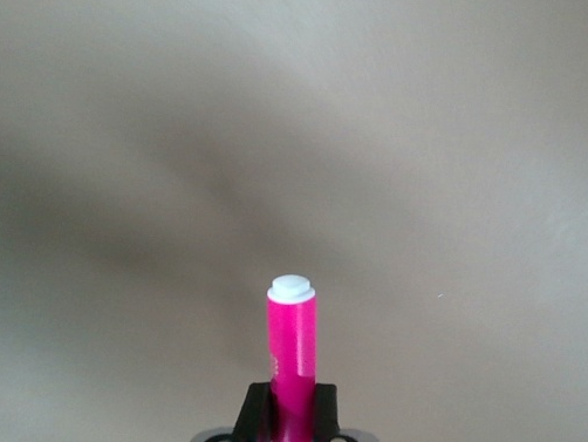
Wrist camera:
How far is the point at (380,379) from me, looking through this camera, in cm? 35.9 centimeters
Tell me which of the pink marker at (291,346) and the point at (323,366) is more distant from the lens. the point at (323,366)
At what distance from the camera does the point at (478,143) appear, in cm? 29.1 centimeters
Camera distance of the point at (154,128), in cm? 27.3 centimeters
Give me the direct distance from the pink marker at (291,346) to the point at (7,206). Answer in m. 0.230 meters
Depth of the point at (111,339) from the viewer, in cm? 32.5 centimeters
